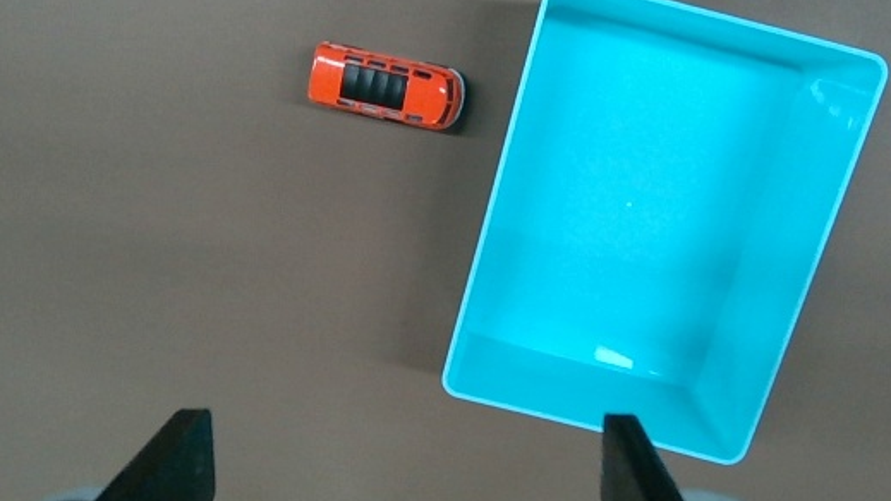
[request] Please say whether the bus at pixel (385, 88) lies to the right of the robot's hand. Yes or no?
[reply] No.
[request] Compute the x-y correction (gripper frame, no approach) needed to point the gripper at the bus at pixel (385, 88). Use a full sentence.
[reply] To center the bus at pixel (385, 88) on the tool axis, the gripper moves 4.1 centimetres left and 9.5 centimetres up.
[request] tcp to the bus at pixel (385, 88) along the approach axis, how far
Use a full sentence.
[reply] For the fingertips to be even with the bus at pixel (385, 88), the arm must advance 36.3 centimetres.
